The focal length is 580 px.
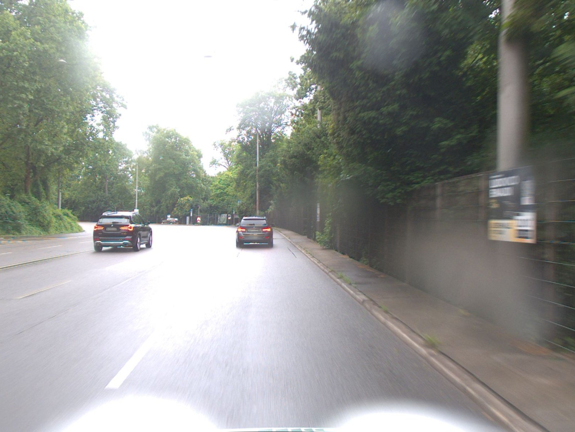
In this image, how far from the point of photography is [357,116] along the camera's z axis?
37.3ft

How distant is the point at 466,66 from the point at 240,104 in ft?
223

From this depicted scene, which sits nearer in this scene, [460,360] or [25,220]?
[460,360]

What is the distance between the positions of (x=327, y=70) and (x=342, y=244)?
1045 cm

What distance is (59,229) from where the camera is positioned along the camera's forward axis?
54775 millimetres

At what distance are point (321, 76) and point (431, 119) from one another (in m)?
2.65

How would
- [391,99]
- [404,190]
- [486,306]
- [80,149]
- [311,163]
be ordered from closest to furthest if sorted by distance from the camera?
[486,306]
[391,99]
[404,190]
[311,163]
[80,149]

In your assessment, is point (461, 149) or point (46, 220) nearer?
point (461, 149)

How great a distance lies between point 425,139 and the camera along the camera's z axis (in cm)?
1183

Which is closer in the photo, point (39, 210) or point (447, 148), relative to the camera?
point (447, 148)

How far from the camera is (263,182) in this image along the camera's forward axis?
7825 cm

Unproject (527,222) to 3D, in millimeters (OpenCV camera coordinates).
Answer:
(3344, 84, 8189)

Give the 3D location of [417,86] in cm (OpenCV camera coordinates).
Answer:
(246, -234, 1105)

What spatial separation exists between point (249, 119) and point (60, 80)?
32.3 meters

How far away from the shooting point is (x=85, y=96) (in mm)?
48426

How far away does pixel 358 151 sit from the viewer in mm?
12282

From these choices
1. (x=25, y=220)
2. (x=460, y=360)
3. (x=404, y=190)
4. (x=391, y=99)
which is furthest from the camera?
(x=25, y=220)

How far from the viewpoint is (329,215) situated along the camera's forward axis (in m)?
24.3

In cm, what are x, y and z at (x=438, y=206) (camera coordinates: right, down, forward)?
(266, -15, 1027)

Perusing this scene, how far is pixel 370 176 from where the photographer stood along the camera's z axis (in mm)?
12050

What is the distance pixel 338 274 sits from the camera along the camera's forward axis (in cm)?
1387

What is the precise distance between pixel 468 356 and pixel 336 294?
5.44 metres

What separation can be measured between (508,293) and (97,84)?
168 feet
